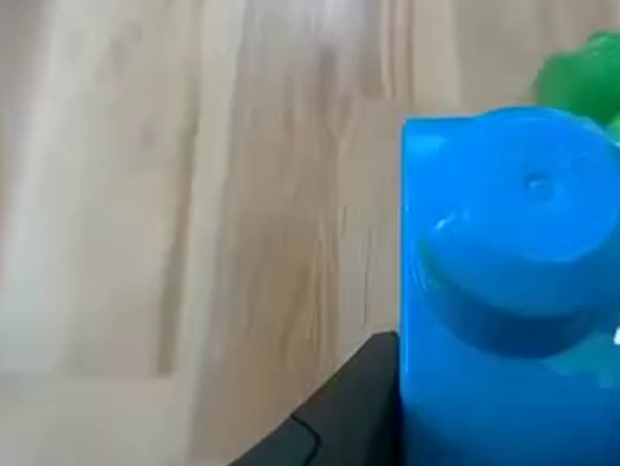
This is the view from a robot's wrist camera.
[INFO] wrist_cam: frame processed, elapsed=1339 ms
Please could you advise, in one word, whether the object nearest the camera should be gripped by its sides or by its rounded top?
Sides
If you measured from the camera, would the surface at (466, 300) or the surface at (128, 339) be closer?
the surface at (466, 300)
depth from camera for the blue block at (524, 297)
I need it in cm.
roughly 7.2cm
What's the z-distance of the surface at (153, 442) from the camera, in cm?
roughly 17.8cm
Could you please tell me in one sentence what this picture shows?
A blurry close-up shows a glossy blue toy block with a round stud beside a black gripper part, with a green object partly visible behind it on a wooden surface.
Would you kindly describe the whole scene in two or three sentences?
A shiny blue block with a large round stud fills the lower right of the view, with a dark gripper part just beside it. A bright green object is partly visible at the upper right edge. The rest of the view is a light wooden surface with visible grain and no other objects on it.
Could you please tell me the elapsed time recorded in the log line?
1339 ms
